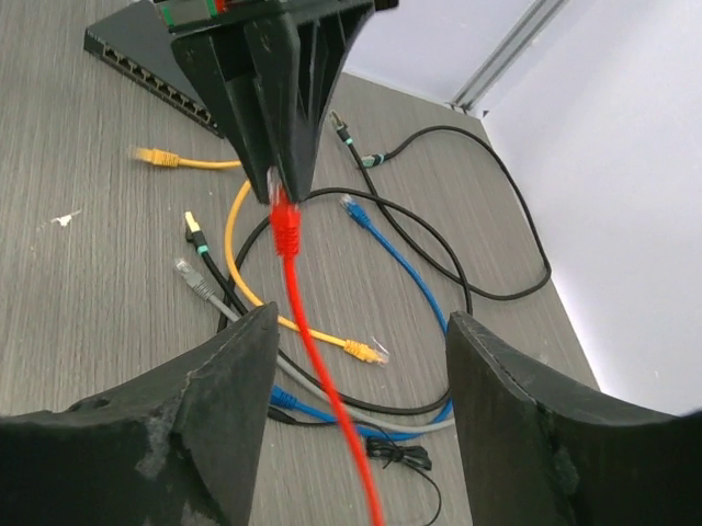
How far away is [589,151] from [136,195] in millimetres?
594

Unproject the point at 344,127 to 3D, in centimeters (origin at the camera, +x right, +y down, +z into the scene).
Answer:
(-0.7, -16.4, 57.5)

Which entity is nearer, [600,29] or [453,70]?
[600,29]

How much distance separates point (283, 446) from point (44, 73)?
15.71 inches

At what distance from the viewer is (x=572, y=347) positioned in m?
0.621

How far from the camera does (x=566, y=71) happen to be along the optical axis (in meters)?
0.710

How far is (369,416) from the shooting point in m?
0.410

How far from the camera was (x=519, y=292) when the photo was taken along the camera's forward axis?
0.625 meters

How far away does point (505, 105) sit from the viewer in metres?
0.812

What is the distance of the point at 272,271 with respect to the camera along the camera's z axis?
1.485ft

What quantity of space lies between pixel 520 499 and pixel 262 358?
0.076m

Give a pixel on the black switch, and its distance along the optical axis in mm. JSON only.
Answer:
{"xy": [135, 66], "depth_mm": 477}

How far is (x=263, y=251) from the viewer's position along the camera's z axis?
1.503ft

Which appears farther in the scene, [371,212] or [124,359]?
[371,212]

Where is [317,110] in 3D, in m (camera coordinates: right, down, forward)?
(-0.016, -0.076, 0.237)

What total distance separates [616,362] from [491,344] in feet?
1.966

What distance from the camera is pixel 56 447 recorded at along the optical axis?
0.048 meters

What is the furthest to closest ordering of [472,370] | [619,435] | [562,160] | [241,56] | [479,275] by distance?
[562,160]
[479,275]
[241,56]
[472,370]
[619,435]
